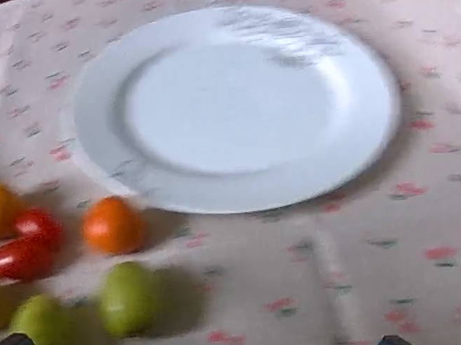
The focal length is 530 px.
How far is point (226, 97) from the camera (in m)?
0.327
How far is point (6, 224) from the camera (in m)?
0.264
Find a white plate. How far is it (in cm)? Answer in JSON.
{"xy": [218, 109], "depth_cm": 31.9}
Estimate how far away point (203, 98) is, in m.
0.327
